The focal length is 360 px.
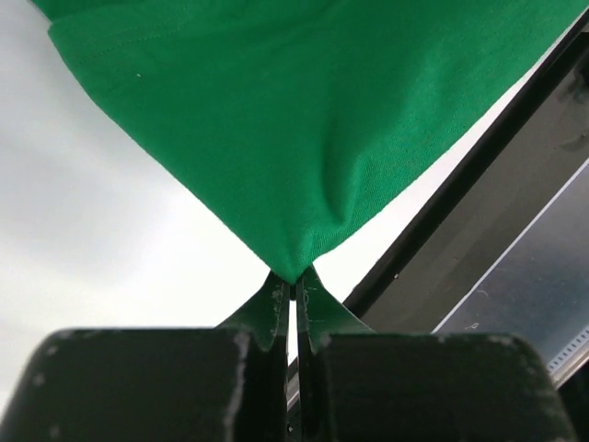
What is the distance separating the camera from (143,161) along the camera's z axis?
257 mm

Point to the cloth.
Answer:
(304, 120)

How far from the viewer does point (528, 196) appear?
0.413m

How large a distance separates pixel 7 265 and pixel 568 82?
1.727 ft

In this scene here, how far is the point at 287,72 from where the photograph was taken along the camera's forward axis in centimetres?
19.4

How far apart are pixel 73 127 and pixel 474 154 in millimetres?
354

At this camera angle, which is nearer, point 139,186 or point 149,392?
point 149,392

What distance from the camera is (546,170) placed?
1.324 ft

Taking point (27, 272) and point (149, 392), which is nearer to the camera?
point (149, 392)

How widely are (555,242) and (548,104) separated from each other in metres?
0.211

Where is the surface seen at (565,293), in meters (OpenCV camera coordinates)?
(0.419, 0.117, 0.547)

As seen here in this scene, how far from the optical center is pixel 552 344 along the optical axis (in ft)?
1.900

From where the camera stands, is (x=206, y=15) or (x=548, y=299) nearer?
(x=206, y=15)

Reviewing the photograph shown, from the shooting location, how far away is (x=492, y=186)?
1.271 feet

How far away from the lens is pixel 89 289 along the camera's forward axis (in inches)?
11.34

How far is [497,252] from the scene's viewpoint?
44.0cm

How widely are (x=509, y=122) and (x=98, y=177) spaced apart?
381 mm

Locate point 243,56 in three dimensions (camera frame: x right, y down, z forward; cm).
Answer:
(-3.0, -9.0, 19.8)
